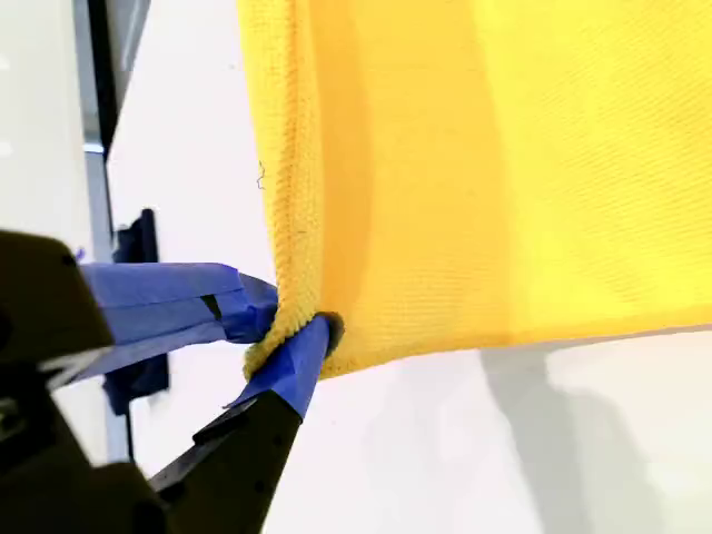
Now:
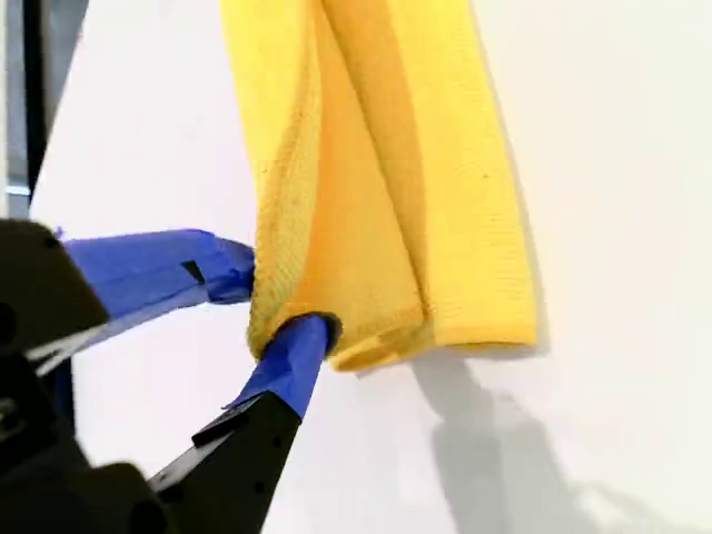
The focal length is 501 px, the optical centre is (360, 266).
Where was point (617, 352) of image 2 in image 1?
out of view
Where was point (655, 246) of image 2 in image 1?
out of view
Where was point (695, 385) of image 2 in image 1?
out of view
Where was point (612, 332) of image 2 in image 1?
out of view
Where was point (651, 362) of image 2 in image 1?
out of view
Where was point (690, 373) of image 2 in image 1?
out of view
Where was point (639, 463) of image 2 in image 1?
out of view
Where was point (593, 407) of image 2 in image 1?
out of view
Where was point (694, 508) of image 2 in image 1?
out of view
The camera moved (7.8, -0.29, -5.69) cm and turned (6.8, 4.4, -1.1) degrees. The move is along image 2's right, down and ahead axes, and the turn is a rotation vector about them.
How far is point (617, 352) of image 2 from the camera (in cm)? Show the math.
Same point in image 1: out of view, so can't triangulate
Estimated depth ≈ 15.5 cm
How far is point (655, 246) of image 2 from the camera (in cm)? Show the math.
Same point in image 1: out of view, so can't triangulate
Estimated depth ≈ 14.8 cm
